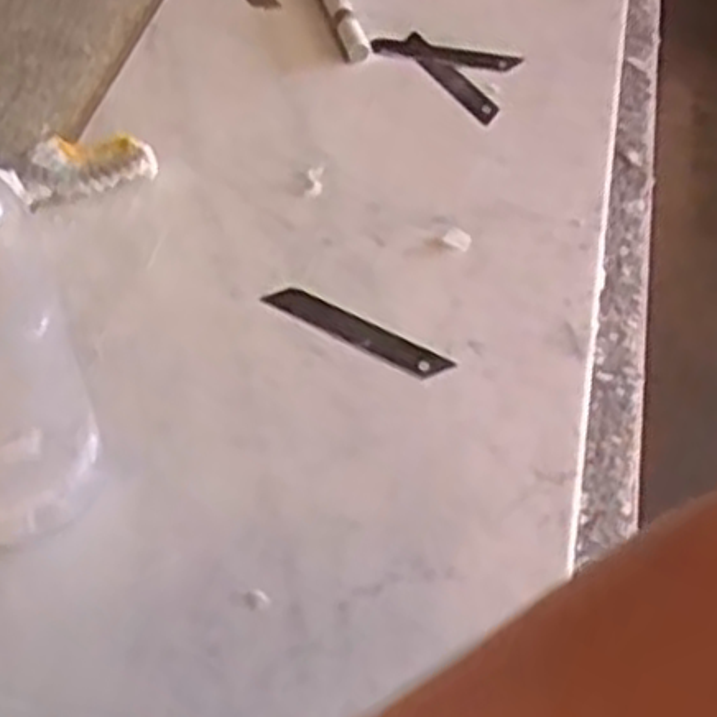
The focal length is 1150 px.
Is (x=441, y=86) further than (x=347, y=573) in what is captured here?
Yes

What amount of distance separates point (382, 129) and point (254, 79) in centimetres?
9.3

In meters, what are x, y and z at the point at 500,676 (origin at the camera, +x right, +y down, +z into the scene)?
(0.034, 0.077, 0.281)

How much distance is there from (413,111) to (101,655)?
14.63 inches

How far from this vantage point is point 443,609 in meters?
0.460

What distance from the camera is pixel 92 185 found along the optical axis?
0.608 metres

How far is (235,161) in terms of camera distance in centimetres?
64.4

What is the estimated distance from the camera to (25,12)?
760 millimetres

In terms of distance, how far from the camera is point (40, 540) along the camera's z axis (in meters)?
0.471

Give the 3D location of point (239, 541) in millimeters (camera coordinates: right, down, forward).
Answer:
(-49, 76, 479)

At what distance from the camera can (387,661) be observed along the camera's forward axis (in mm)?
440

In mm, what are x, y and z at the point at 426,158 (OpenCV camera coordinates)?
(38, -113, 645)

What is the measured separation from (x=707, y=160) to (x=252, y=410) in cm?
130.8

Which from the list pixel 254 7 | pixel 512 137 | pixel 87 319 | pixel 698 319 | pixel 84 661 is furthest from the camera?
pixel 698 319

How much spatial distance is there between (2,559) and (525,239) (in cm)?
30.5

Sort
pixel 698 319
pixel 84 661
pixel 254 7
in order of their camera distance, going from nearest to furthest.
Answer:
pixel 84 661 → pixel 254 7 → pixel 698 319

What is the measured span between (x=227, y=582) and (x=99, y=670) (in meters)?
0.059

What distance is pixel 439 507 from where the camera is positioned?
19.31 inches

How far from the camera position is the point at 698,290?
5.477 feet

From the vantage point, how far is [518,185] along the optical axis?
63.3 centimetres

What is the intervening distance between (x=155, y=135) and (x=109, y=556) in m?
0.281

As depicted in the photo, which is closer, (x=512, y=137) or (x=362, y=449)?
(x=362, y=449)

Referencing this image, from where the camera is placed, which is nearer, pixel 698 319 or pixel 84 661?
pixel 84 661
